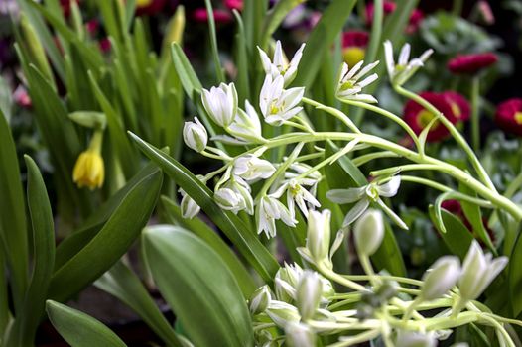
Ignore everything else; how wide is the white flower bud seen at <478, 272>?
0.6 inches or so.
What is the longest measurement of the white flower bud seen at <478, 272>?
I'd say 0.9 inches.
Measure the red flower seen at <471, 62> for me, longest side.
It's about 1.7 inches long.
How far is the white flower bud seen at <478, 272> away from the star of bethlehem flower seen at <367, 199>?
About 3.9 inches, straight-line.
